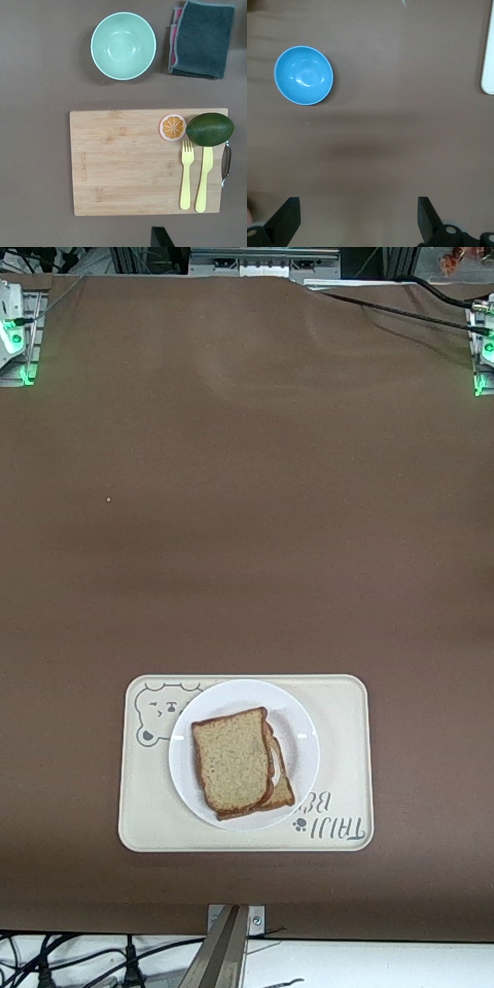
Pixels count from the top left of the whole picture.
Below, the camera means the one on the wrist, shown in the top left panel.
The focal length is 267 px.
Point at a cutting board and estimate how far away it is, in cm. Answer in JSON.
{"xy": [140, 165], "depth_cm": 57.3}
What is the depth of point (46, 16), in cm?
52.8
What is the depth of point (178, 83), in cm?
55.0
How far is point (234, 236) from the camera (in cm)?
62.0
